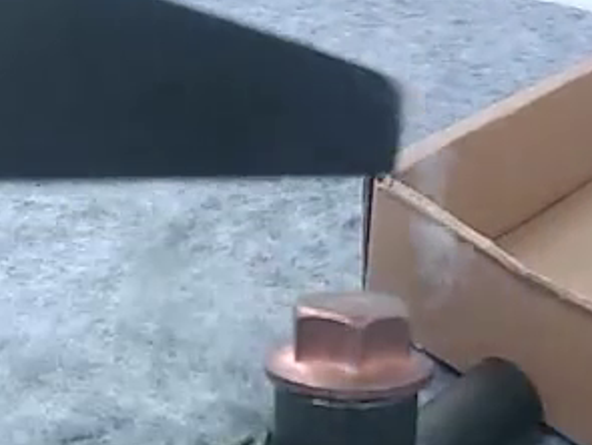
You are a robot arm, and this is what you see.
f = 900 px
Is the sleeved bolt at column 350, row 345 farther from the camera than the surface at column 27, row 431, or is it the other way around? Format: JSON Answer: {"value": "surface at column 27, row 431"}
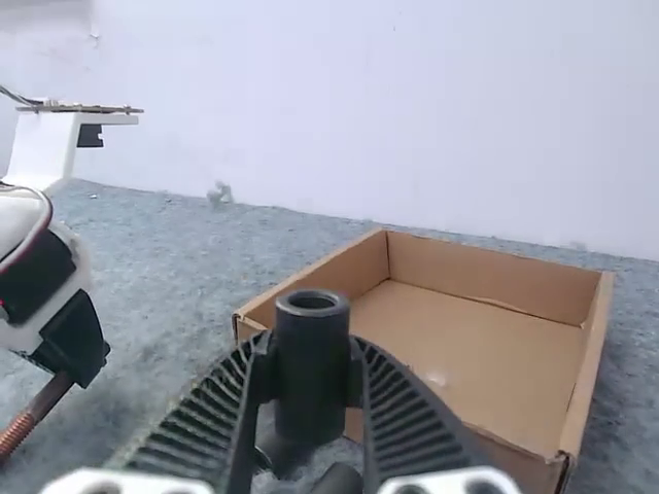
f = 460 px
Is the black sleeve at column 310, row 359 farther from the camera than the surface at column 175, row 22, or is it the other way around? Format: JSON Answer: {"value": "surface at column 175, row 22"}
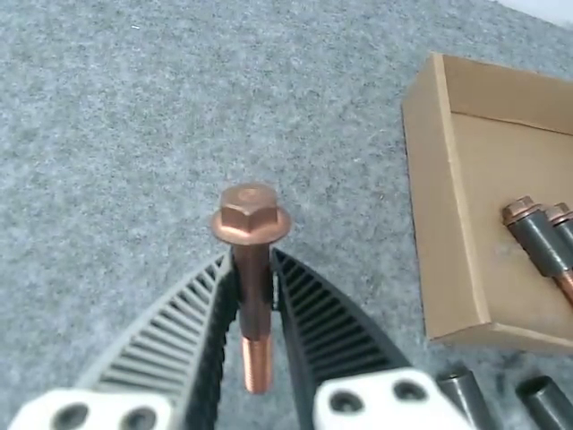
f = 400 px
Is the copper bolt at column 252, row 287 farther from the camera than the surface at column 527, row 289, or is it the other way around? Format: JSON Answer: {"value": "surface at column 527, row 289"}
